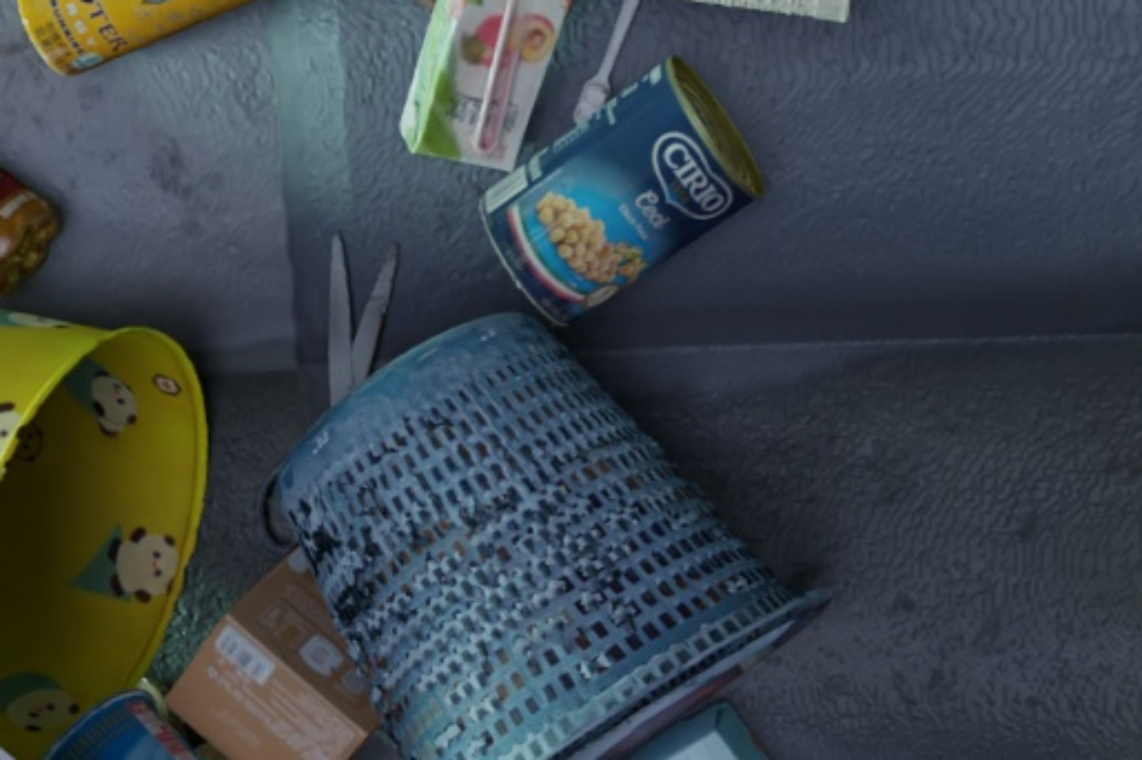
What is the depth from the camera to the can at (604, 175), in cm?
93.8
